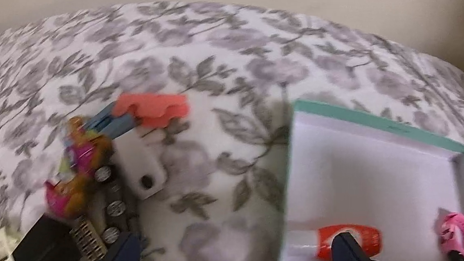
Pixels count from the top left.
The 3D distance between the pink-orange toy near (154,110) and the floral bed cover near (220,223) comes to 4 inches.
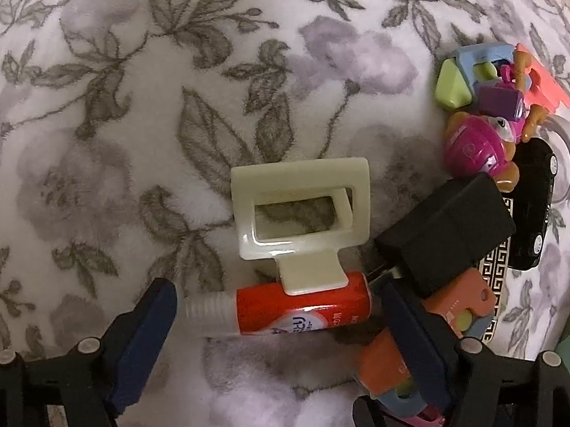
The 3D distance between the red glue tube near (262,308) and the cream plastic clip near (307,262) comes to 1 inch.
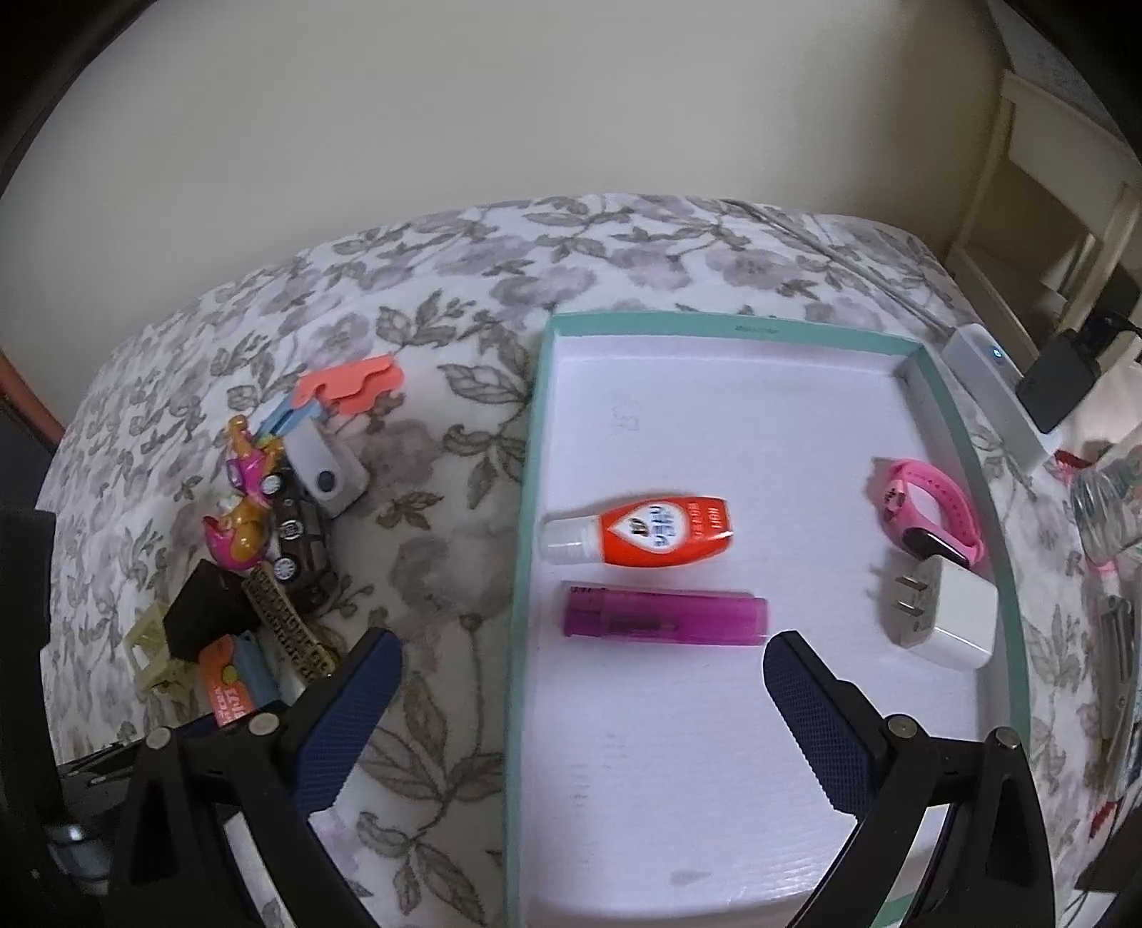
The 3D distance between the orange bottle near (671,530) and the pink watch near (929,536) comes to 5 inches.
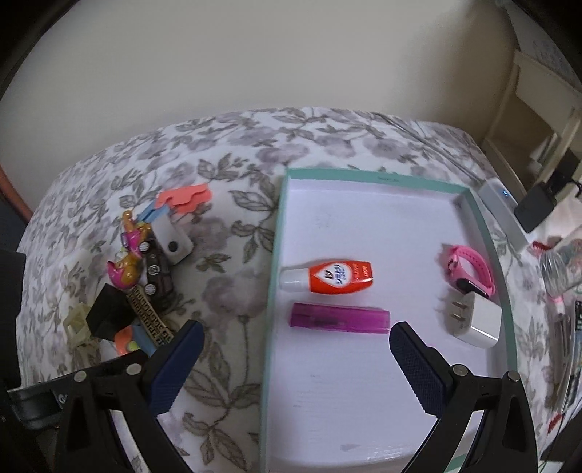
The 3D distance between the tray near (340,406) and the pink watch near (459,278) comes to 6 inches.
